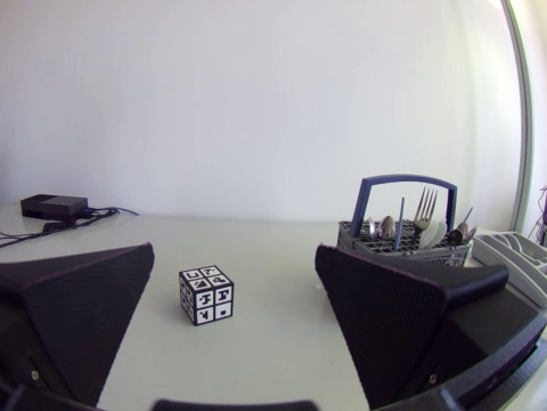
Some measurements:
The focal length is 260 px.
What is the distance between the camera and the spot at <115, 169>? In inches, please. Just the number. 28.5
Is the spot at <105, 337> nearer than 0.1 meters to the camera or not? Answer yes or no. yes
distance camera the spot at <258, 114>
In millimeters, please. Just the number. 740
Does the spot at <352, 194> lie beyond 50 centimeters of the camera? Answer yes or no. yes
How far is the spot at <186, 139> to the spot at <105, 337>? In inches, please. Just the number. 29.4
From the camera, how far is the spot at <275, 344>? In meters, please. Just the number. 0.308
